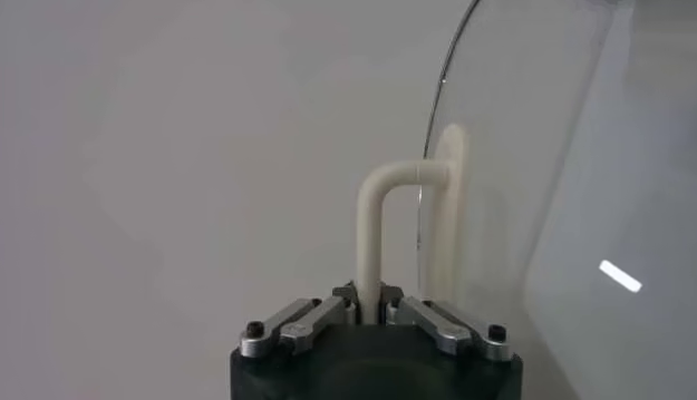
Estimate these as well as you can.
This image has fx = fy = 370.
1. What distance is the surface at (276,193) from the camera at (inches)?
Relative to the camera, the surface at (276,193) sits at a depth of 22.6 inches.
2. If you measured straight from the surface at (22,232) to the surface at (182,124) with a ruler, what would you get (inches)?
Measured in 3D, the distance from the surface at (22,232) to the surface at (182,124) is 14.1 inches.
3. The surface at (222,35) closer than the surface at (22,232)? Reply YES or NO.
YES.
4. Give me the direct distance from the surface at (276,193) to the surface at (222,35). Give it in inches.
Measured point to point, the surface at (276,193) and the surface at (222,35) are 9.1 inches apart.
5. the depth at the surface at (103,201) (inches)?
The estimated depth of the surface at (103,201) from the camera is 23.3 inches.
